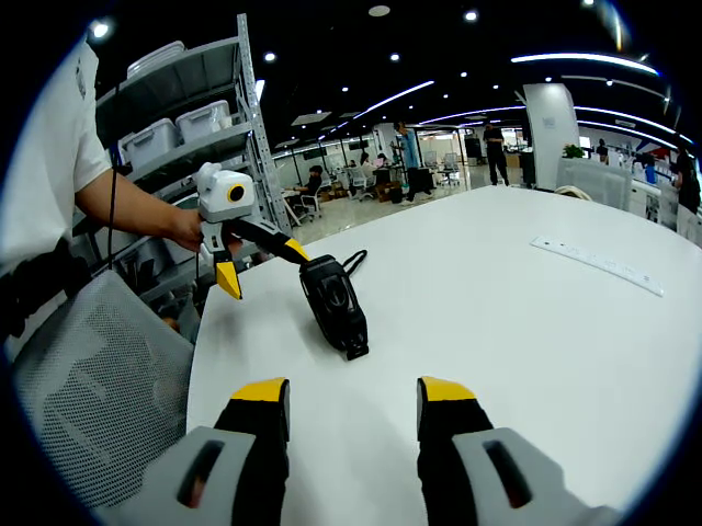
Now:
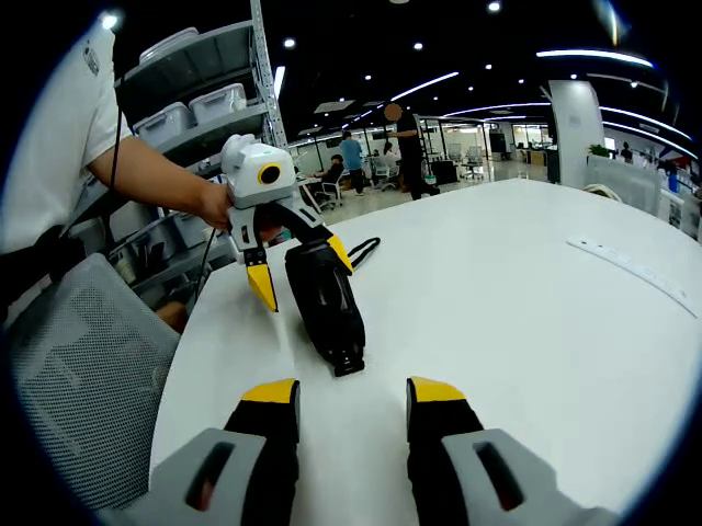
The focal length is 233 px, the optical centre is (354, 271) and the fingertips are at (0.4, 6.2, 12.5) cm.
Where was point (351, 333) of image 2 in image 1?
[358, 329]
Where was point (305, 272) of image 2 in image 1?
[319, 281]
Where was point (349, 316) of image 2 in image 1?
[353, 313]
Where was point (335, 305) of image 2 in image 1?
[344, 305]
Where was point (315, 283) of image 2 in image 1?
[329, 289]
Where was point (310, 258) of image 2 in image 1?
[321, 270]
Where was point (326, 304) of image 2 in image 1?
[339, 304]
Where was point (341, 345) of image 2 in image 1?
[351, 339]
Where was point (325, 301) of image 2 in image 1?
[338, 302]
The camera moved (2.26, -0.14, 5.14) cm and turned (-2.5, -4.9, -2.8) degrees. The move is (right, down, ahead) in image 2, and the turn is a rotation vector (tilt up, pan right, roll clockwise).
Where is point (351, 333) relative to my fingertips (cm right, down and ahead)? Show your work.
Match in image 1: (358, 329)
Lens distortion: small
With the camera's turn undone = (358, 329) rotated by (2.5, 4.9, 2.8) degrees = (375, 319)
Disparity in x = 375 - 351 = 24 px
Pixels from centre = 375 - 354 = 21 px
Depth = (focal length · move right - pixels from centre · move ahead) / disparity = (233 · 2.26 - 21 · 5.14) / 24 = (526.58 - 107.94) / 24 = 418.64 / 24 = 17.4 cm
Right of the camera = (x - centre x) · depth / focal length = (351 - 354) · 17.4 / 233 = -0.2 cm
Down from the camera = (y - centre y) · depth / focal length = (333 - 271) · 17.4 / 233 = 4.6 cm
Offset = (right, down, depth) - fingertips = (-0.2, 4.6, 17.4) - (0.4, 6.2, 12.5) = (-0.6, -1.6, 4.9) cm
Is that point where the fingertips would close? no
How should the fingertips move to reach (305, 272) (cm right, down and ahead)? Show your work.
Match in image 1: (319, 281)
Lens distortion: small
With the camera's turn undone = (319, 281) rotated by (2.5, 4.9, 2.8) degrees = (339, 270)
Disparity in x = 339 - 305 = 34 px
Pixels from centre = 339 - 354 = -15 px
Depth = (focal length · move right - pixels from centre · move ahead) / disparity = (233 · 2.26 - (-15) · 5.14) / 34 = (526.58 - (-77.1)) / 34 = 603.68 / 34 = 17.8 cm
Right of the camera = (x - centre x) · depth / focal length = (305 - 354) · 17.8 / 233 = -3.7 cm
Down from the camera = (y - centre y) · depth / focal length = (272 - 271) · 17.8 / 233 = 0.1 cm
Offset = (right, down, depth) - fingertips = (-3.7, 0.1, 17.8) - (0.4, 6.2, 12.5) = (-4.1, -6.1, 5.3) cm
Is that point where the fingertips would close? no
